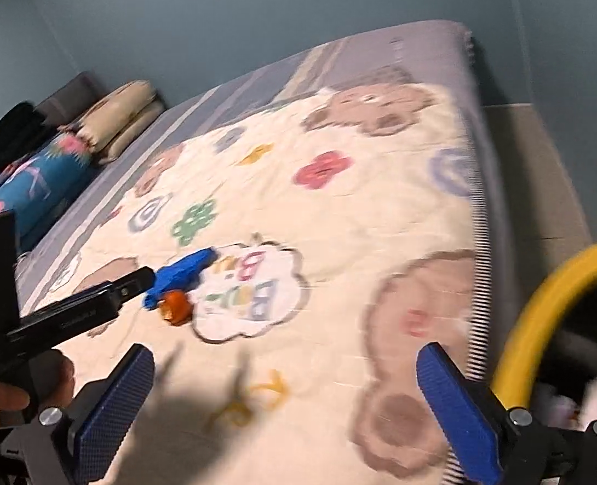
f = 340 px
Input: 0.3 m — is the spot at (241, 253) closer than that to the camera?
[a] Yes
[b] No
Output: b
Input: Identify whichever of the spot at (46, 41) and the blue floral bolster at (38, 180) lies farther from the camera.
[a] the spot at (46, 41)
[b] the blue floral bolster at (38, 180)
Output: a
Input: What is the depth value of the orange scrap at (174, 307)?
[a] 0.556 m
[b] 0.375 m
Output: b
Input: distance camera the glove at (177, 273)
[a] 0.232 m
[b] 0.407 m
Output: b
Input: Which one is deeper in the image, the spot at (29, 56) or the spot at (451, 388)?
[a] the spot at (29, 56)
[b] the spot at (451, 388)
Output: a
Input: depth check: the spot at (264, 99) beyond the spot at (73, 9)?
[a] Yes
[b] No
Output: b
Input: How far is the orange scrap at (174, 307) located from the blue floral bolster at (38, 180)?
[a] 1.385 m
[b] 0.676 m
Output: a
